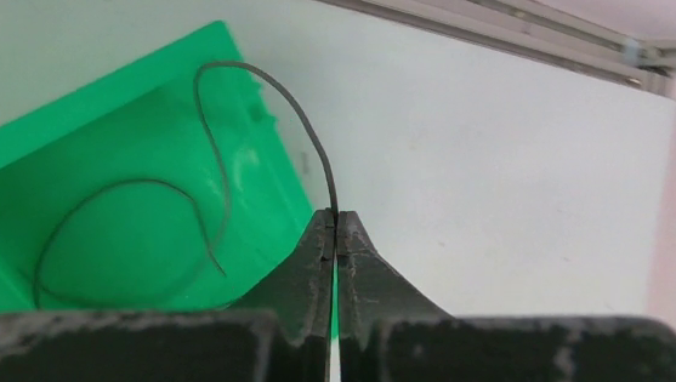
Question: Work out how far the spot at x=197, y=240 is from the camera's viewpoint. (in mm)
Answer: 266

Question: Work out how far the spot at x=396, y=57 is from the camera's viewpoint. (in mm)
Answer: 325

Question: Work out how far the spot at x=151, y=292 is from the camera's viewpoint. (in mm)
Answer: 257

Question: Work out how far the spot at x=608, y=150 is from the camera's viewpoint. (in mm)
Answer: 488

